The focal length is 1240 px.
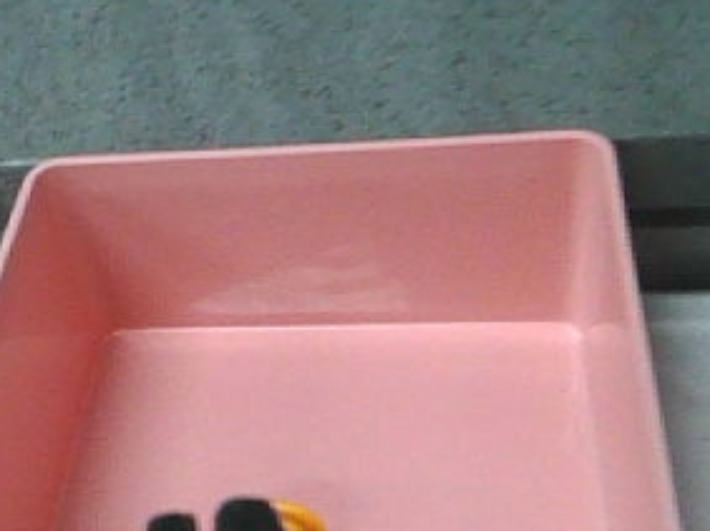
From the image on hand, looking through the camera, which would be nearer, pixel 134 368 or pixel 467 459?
pixel 467 459

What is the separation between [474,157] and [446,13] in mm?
119

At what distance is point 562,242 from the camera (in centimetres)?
52.7

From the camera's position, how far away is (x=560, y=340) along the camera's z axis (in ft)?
1.809

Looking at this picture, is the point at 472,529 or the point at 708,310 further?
the point at 708,310

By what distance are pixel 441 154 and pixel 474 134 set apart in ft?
0.092

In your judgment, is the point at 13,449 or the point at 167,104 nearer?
the point at 13,449

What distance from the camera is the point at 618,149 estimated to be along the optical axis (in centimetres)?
51.3

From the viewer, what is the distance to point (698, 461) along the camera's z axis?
1.664 feet

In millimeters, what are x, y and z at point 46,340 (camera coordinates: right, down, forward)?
(-127, 31, 502)

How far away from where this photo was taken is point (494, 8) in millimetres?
591

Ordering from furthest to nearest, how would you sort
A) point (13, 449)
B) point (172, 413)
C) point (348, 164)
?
point (172, 413) > point (348, 164) > point (13, 449)

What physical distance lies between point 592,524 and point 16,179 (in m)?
0.278

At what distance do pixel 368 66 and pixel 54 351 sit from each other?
190 millimetres

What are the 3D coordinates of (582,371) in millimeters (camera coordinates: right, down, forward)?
(94, 44, 536)

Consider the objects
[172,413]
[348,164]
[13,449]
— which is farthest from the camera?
[172,413]

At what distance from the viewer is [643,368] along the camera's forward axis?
0.415m

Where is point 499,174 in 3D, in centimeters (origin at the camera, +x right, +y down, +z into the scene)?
(5.7, -3.6, 50.4)

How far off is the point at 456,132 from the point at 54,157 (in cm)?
17.3

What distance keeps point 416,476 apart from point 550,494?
0.168 ft

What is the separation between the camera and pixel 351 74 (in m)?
0.560

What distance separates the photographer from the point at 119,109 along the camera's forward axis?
0.556 m

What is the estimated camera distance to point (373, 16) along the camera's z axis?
0.595 m
